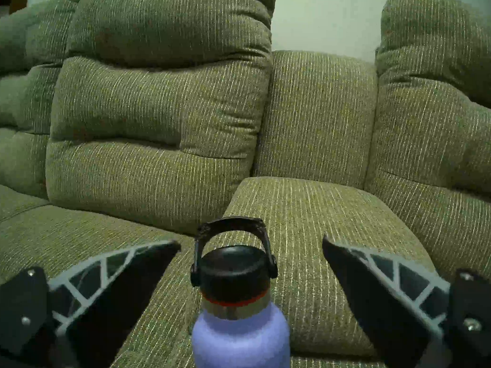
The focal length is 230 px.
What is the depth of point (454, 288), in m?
0.053
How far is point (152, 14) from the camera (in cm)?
47.6
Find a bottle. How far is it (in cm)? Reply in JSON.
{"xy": [240, 331], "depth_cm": 13.9}
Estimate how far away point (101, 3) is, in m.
0.494
